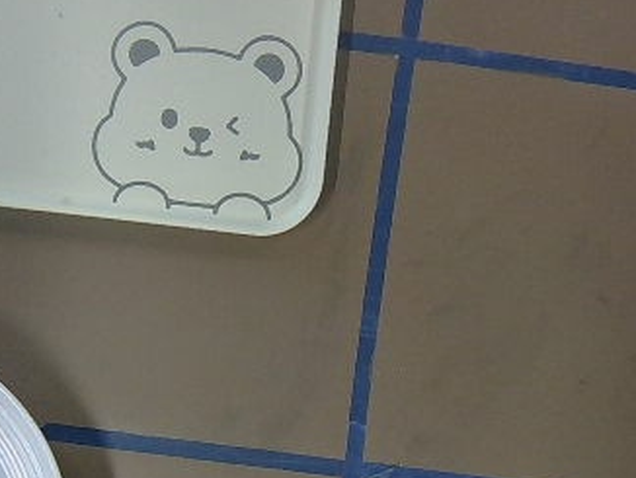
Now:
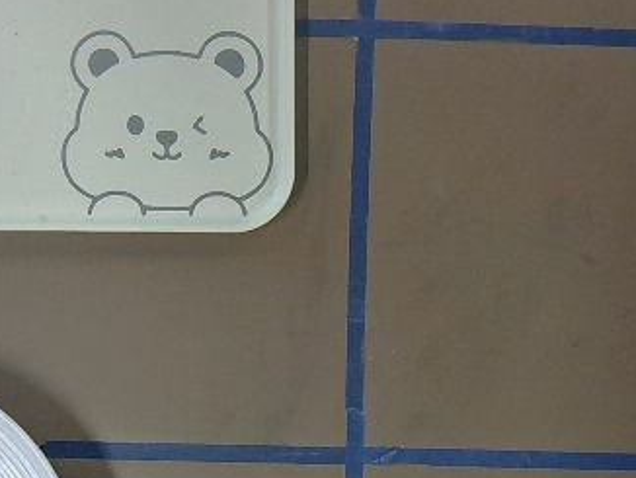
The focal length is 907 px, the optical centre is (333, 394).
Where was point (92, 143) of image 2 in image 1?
[124, 132]
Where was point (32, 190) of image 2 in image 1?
[59, 172]
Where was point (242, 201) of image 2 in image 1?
[268, 205]
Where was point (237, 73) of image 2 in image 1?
[275, 78]
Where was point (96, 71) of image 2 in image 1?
[136, 60]
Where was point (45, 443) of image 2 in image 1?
[46, 425]
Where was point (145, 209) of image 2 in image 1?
[170, 203]
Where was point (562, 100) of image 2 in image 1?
[594, 139]
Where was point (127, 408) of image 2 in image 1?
[131, 399]
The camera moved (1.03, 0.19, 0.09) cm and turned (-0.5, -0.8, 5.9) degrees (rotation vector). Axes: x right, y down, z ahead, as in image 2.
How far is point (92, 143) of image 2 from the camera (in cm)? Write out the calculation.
Same point in image 1: (124, 132)
Lens distortion: small
Corrected for the turn = (124, 132) rotated by (0.5, 0.8, -5.9) degrees = (111, 147)
Parallax in x = 111 - 92 = 19 px
Pixels from centre = 111 - 333 = -222 px
Depth = (focal length * move right - pixels from centre * move ahead) / parallax = (907 * 1.03 - (-222) * 0.09) / 19 = (934.21 - (-19.98)) / 19 = 954.19 / 19 = 50.2 cm
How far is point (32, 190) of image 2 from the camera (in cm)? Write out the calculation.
Same point in image 1: (59, 172)
Lens distortion: small
Corrected for the turn = (59, 172) rotated by (0.5, 0.8, -5.9) degrees = (51, 193)
Parallax in x = 51 - 32 = 19 px
Pixels from centre = 51 - 333 = -282 px
Depth = (focal length * move right - pixels from centre * move ahead) / parallax = (907 * 1.03 - (-282) * 0.09) / 19 = (934.21 - (-25.38)) / 19 = 959.59 / 19 = 50.5 cm
